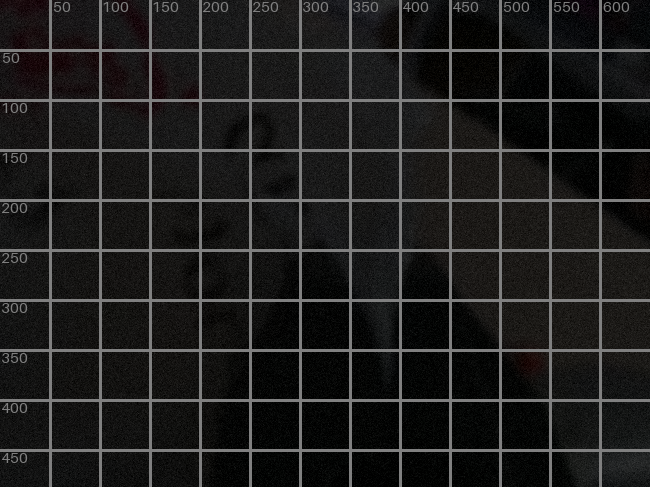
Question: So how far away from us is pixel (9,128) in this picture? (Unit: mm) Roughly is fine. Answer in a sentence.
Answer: Its depth is about 113 mm.

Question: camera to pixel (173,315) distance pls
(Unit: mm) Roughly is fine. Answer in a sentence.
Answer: It's 94 mm away.

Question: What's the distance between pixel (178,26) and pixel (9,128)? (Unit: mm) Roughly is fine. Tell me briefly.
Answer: About 38 mm apart.

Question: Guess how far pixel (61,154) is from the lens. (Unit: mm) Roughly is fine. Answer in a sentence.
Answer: The camera is 109 mm from pixel (61,154).

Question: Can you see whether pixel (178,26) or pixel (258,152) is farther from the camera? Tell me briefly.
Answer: Looks like pixel (178,26).

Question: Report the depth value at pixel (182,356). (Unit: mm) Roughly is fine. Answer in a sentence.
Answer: The depth is 90 mm.

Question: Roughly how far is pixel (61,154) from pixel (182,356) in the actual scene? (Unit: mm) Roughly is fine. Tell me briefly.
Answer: Approximately 43 mm.

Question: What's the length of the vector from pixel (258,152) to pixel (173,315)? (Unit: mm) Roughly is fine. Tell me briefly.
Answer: About 29 mm.

